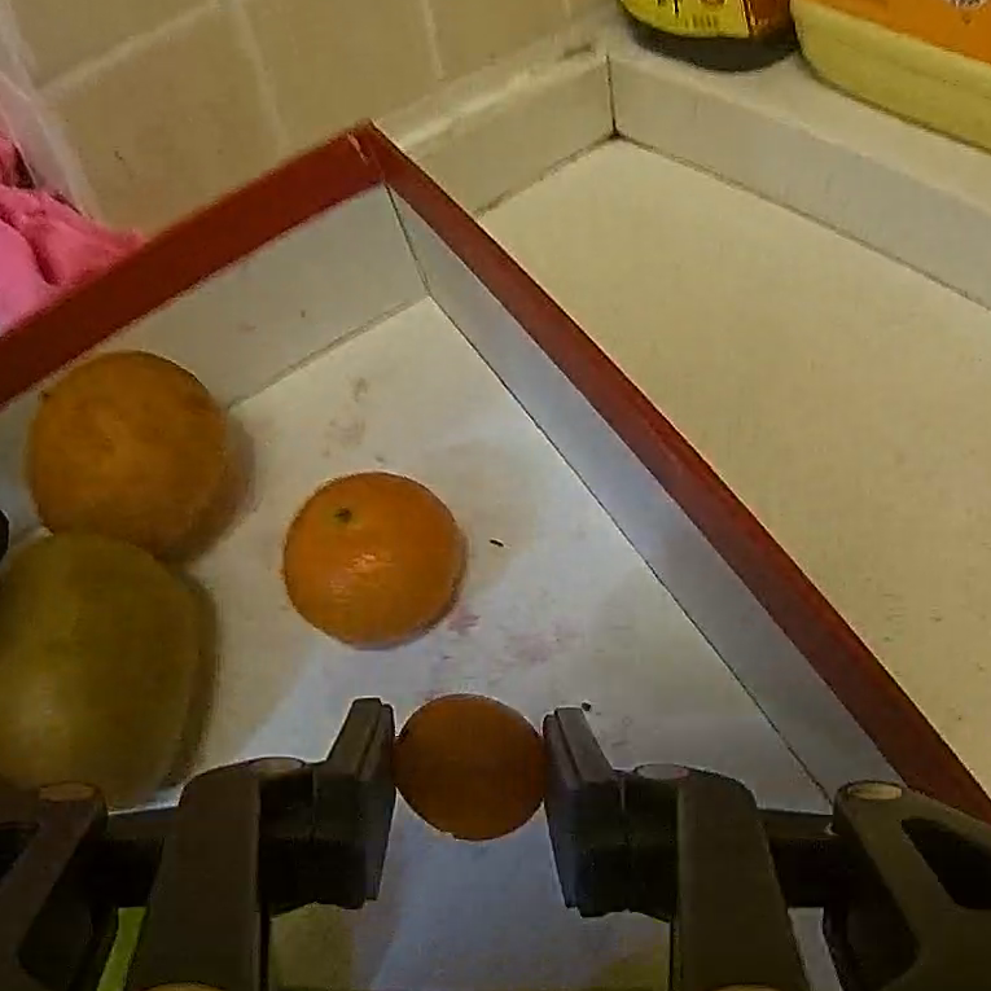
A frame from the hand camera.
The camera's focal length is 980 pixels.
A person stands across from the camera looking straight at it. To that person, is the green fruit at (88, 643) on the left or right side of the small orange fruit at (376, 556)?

right

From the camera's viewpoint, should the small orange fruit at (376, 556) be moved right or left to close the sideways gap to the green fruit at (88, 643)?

left

